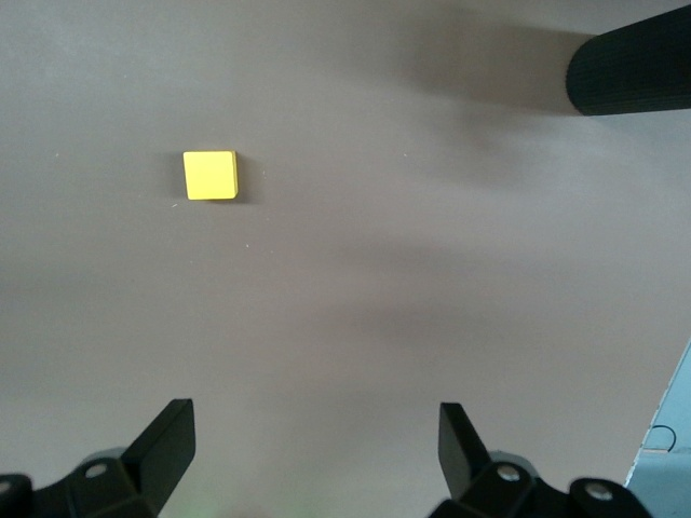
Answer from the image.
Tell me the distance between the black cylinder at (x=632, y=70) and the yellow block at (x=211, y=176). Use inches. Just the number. 17.3
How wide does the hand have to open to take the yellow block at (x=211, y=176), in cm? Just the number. 5.5
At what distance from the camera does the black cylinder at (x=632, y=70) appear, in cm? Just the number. 41.2
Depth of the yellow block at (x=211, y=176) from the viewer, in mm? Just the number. 437
